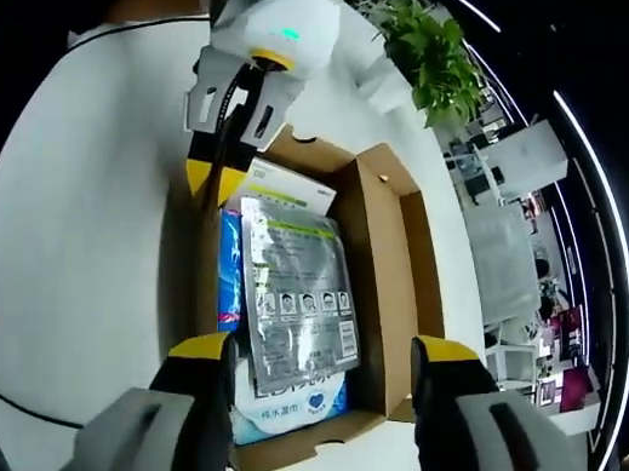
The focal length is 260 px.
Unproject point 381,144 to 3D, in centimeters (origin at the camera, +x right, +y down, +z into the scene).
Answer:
(8.0, -10.7, 28.4)

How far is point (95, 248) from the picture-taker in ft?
0.546

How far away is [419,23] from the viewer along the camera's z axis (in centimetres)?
41.8

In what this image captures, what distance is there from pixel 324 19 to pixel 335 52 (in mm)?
679

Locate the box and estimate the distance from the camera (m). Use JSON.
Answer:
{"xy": [393, 245], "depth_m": 0.325}

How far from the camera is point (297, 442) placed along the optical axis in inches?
6.26

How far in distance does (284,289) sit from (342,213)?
0.402 feet

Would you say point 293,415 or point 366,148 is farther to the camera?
point 366,148

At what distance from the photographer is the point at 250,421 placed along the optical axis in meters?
0.156

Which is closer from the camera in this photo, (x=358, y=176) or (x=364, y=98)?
(x=358, y=176)

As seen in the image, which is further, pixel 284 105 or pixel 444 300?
pixel 444 300

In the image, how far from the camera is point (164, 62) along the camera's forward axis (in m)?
0.256

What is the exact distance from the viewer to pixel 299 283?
0.227m

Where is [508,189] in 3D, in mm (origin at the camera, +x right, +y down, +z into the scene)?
(3925, -876, 4032)

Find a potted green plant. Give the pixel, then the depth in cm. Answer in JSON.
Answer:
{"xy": [430, 51], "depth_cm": 43.5}

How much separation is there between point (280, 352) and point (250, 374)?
0.102ft

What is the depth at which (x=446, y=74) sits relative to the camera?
18.04 inches

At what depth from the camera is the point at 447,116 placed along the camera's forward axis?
1.790 ft

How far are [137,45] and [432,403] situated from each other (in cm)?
47.6
